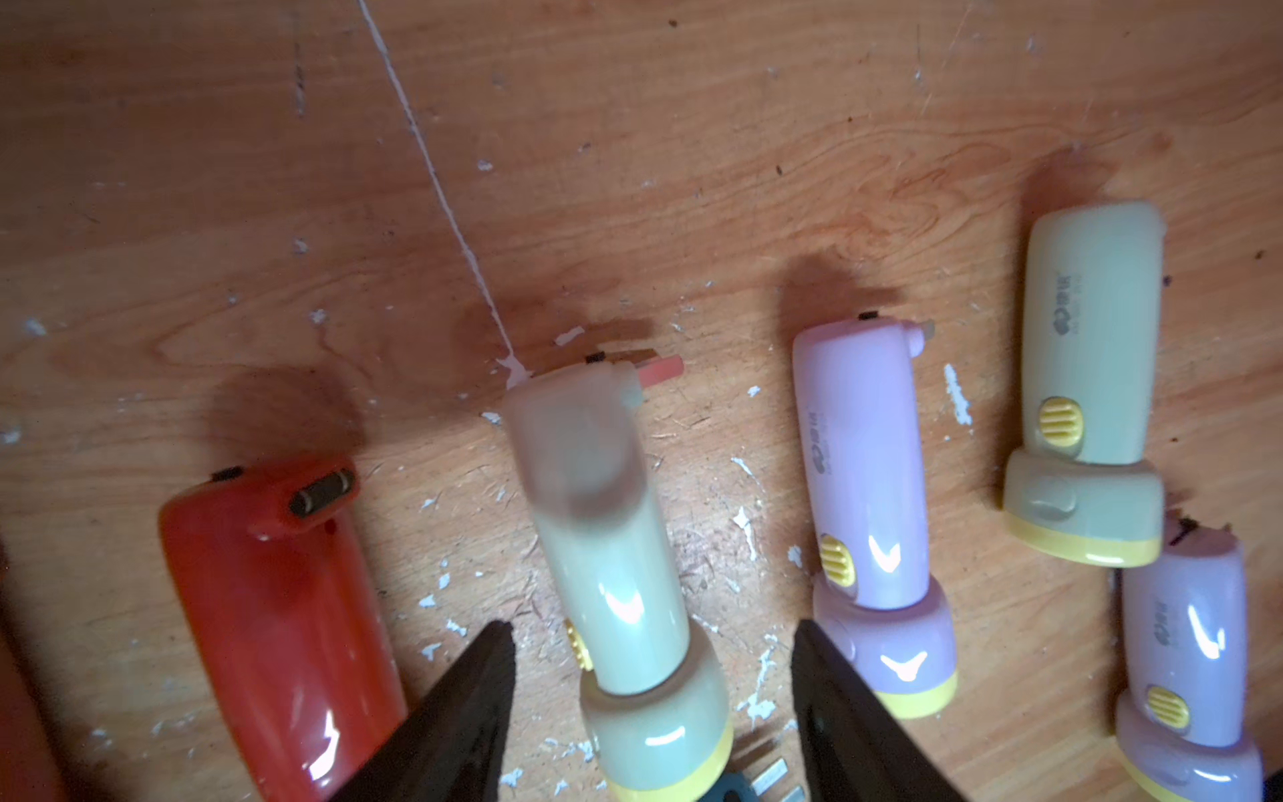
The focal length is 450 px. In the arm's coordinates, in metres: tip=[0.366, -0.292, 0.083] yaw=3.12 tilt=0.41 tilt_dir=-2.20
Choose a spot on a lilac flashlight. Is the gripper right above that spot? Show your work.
Lilac flashlight: at (884, 616)
Going straight down, the gripper lands at: (622, 565)
Offset right in the image ~ 0.088 m
Offset up in the image ~ -0.027 m
Image right, in the arm's axes = (cos(yaw), sin(yaw)) = (cos(3.12), sin(3.12)) = (-1.000, 0.022)
Image up, in the arm's axes = (-sin(yaw), cos(yaw)) = (-0.022, -1.000)
Move = offset right * image right + offset up * image up = 0.088 * (-1.000, 0.022) + (-0.027) * (-0.022, -1.000) = (-0.087, 0.029) m
Target = tip + move = (0.366, -0.292) + (-0.087, 0.029) = (0.279, -0.263) m
Length of the move = sqrt((-0.087)**2 + 0.029**2) = 0.092 m
Lined up (within 0.02 m)? 0.092 >= 0.02, so no
